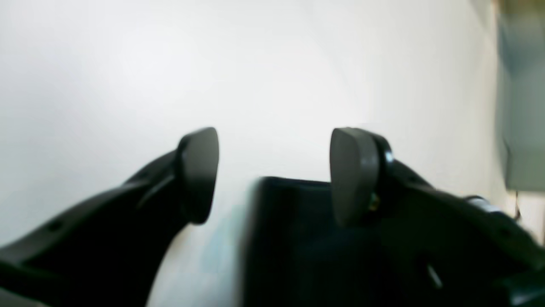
Prompt: Which one is more in the foreground, point 130,73 or point 421,48?
Options: point 130,73 | point 421,48
Response: point 130,73

Prompt: Work out how far point 396,240 is from the camera's viewpoint.
Options: 4 cm | 15 cm | 8 cm
Response: 8 cm

Prompt: Please report the distance between the lens and point 231,93.
Options: 3 cm | 10 cm | 6 cm | 17 cm
Response: 17 cm

Prompt: Not the pixel distance, the real one: how far is point 231,93 from point 58,163?
Options: 11 cm | 6 cm
Response: 11 cm

Prompt: Now determine: point 242,128 or point 58,163, which is farther from the camera?
Options: point 58,163 | point 242,128
Response: point 242,128

Prompt: From where this photo was taken, how far away is point 392,105?
Options: 16 cm | 29 cm
Response: 29 cm

